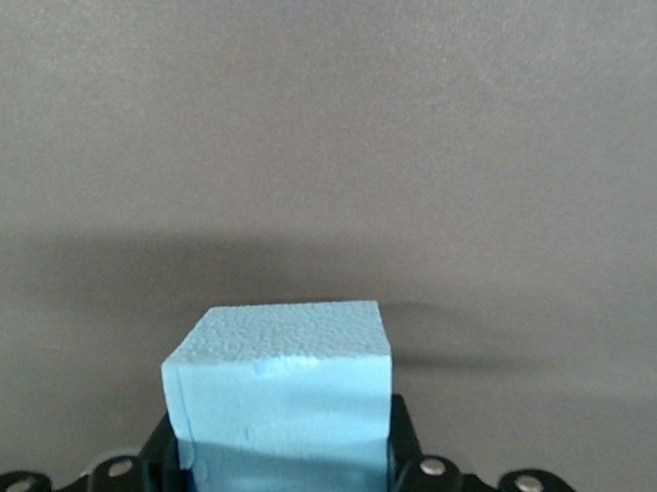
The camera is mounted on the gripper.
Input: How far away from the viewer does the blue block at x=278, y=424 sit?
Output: About 132mm.
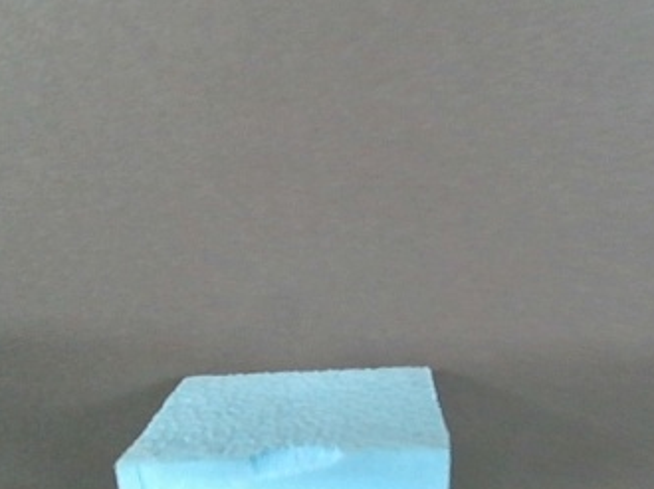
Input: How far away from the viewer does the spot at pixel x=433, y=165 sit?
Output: About 185mm.
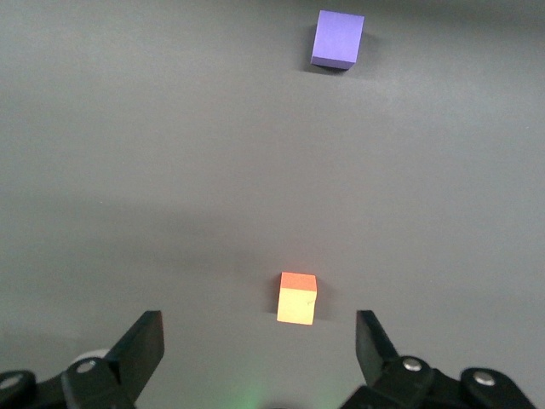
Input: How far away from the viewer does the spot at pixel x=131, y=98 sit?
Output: About 540mm.
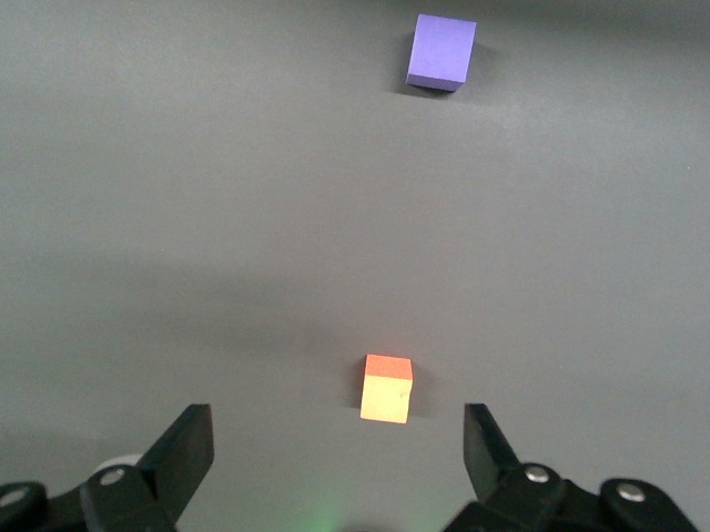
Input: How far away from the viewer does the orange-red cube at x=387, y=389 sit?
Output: About 538mm.
